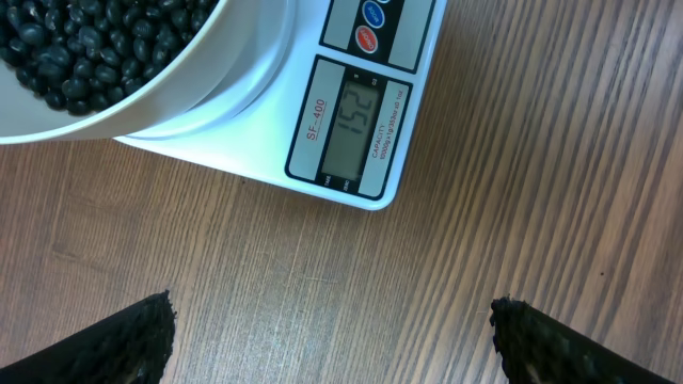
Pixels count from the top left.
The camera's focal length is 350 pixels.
Tell me if the tool tip is pointed at the round white bowl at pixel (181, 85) with no more than 1 inch of miss.
Answer:
No.
How far do the arm's fingertips sit from the scale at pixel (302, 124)? Answer in inches. Roughly is fine. Spell it out.
Answer:
Five inches.
What move in the gripper's own frame would carry the fingertips to the display? Answer in inches. Roughly is fine. Spell it out.
Answer:
Zero inches right / one inch up / four inches forward.
Along the direction of approach, how far does the round white bowl lie ahead of the tips? Answer in inches. Roughly is fine. Spell it out.
Answer:
Two inches.
